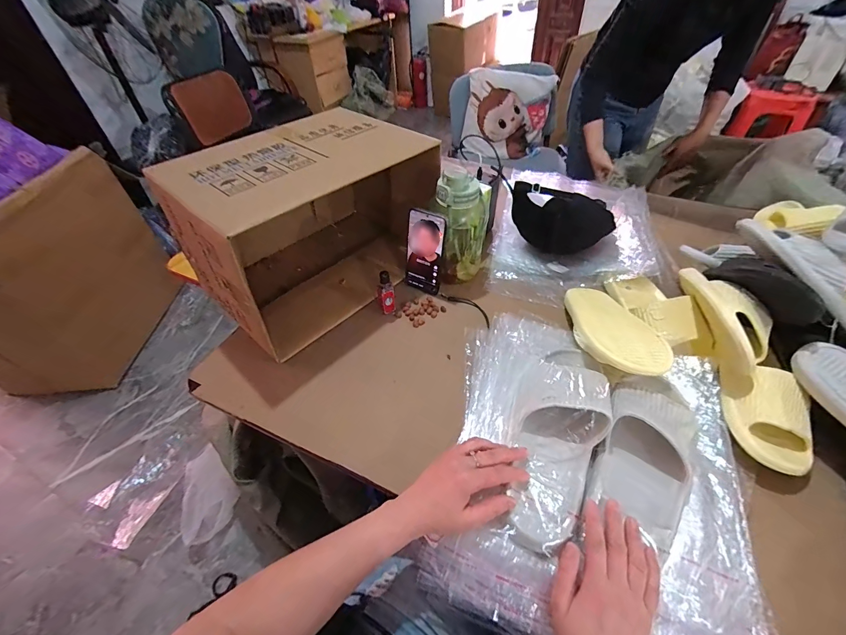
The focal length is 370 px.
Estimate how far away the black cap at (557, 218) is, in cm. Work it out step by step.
Edge pixels: (511, 206), (615, 229)
Real span parallel to the image plane: about 21.2 cm
Span in the image = sqrt((615 - 511)^2 + (229 - 206)^2) = 107 px
Depth = focal length * real span / span in the image = 370 * 21.2 / 107 = 73.3 cm
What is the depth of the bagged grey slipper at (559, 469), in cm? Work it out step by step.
Edge pixels: (575, 365), (523, 546)
Real span parallel to the image plane: about 24.6 cm
Span in the image = sqrt((575 - 523)^2 + (546 - 365)^2) = 188 px
Depth = focal length * real span / span in the image = 370 * 24.6 / 188 = 48.4 cm
